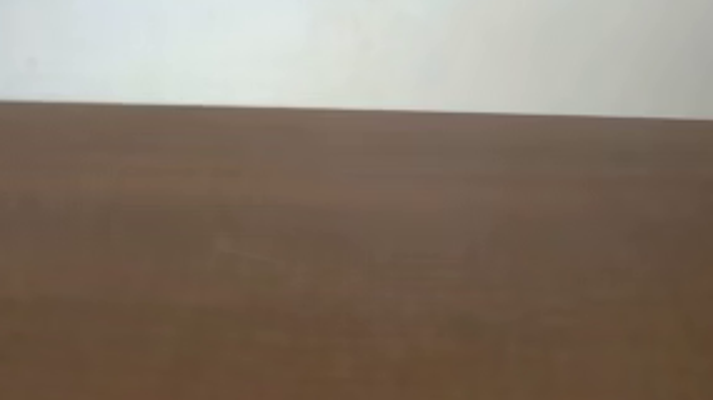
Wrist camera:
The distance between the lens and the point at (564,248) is 451 mm.
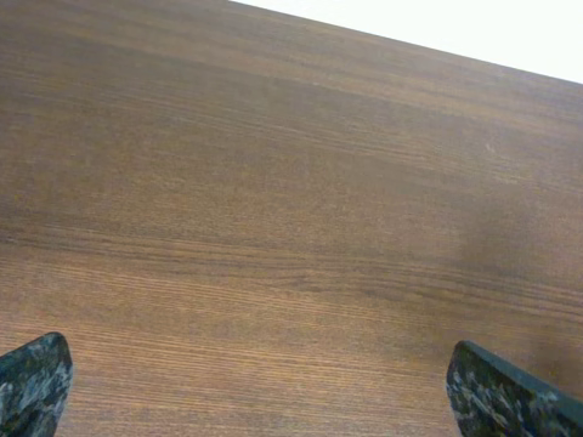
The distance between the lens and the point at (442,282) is 390 mm.
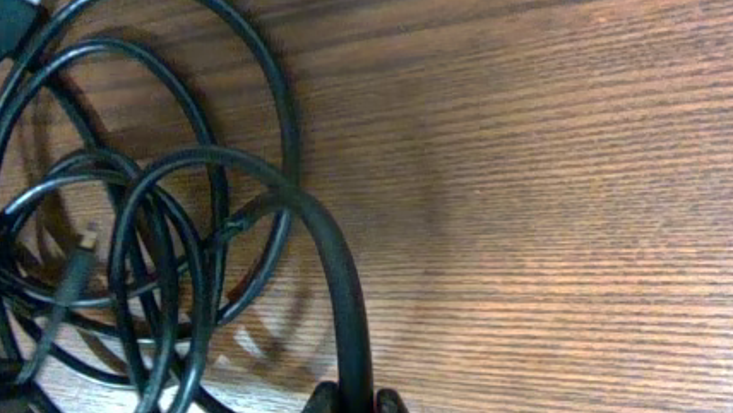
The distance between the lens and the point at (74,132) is 231 mm.
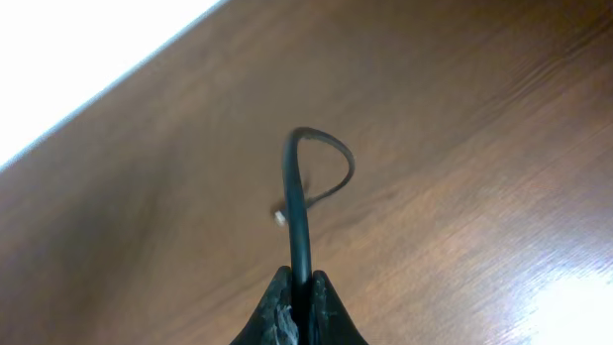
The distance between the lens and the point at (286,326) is 63 mm.
